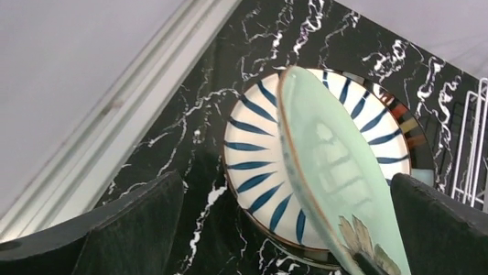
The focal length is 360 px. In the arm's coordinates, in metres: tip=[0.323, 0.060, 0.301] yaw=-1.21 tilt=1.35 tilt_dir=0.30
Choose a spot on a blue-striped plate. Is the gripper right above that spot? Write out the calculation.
Blue-striped plate: at (253, 152)
Going straight down, the gripper lands at: (221, 268)
Offset right in the picture ~ 0.011 m
Offset up in the picture ~ 0.100 m
Picture right, in the arm's axes = (cos(yaw), sin(yaw)) = (cos(-1.21), sin(-1.21)) = (0.353, -0.936)
Picture up, in the arm's axes = (-sin(yaw), cos(yaw)) = (0.936, 0.353)
Move = offset right * picture right + offset up * picture up = 0.011 * (0.353, -0.936) + 0.100 * (0.936, 0.353) = (0.097, 0.025) m
Goal = tip + move = (0.323, 0.060) + (0.097, 0.025) = (0.420, 0.085) m
Distance to move = sqrt(0.097**2 + 0.025**2) = 0.100 m
Lined up (within 0.02 m)? 0.100 >= 0.02, so no
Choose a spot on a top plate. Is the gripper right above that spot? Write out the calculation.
Top plate: at (336, 178)
Going straight down, the gripper lands at: (221, 268)
Offset right in the picture ~ 0.060 m
Offset up in the picture ~ 0.043 m
Picture right, in the arm's axes = (cos(yaw), sin(yaw)) = (cos(-1.21), sin(-1.21)) = (0.353, -0.936)
Picture up, in the arm's axes = (-sin(yaw), cos(yaw)) = (0.936, 0.353)
Move = offset right * picture right + offset up * picture up = 0.060 * (0.353, -0.936) + 0.043 * (0.936, 0.353) = (0.061, -0.041) m
Goal = tip + move = (0.323, 0.060) + (0.061, -0.041) = (0.384, 0.019) m
Distance to move = sqrt(0.061**2 + (-0.041)**2) = 0.073 m
Lined up (within 0.02 m)? 0.073 >= 0.02, so no
